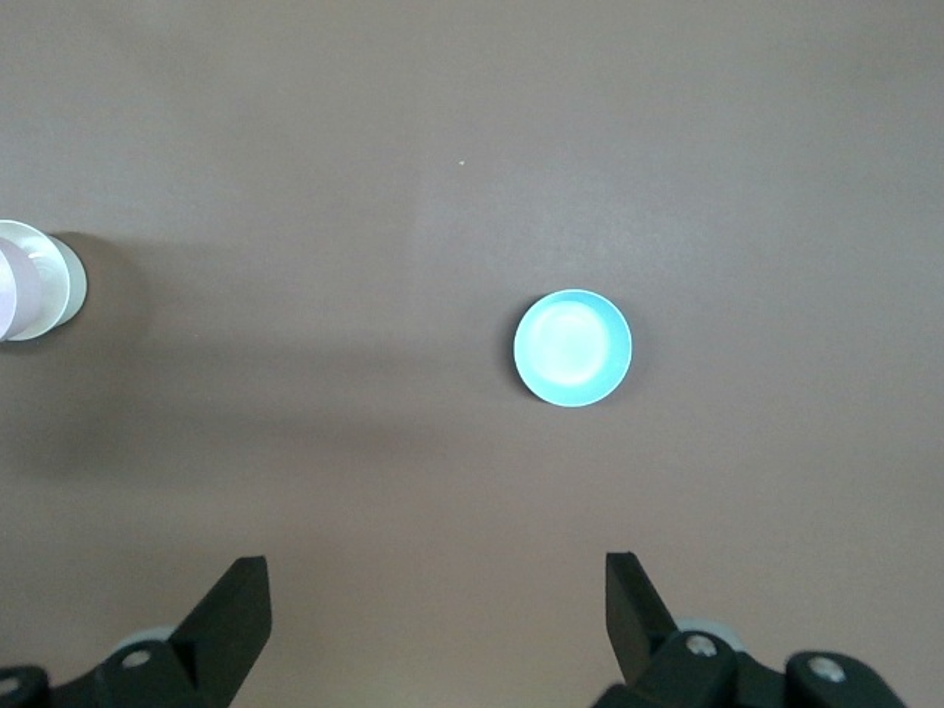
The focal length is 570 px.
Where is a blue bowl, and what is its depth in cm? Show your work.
Pixel: (571, 338)
Opposite edges: (531, 389), (614, 306)
Span in the image = sqrt((614 - 531)**2 + (389 - 306)**2) = 117 px
Actual span ~ 12.2 cm
Depth = focal length * actual span / span in the image = 570 * 12.2 / 117 = 59.4 cm
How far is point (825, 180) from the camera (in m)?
0.588
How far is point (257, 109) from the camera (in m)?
0.586
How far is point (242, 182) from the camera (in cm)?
59.6
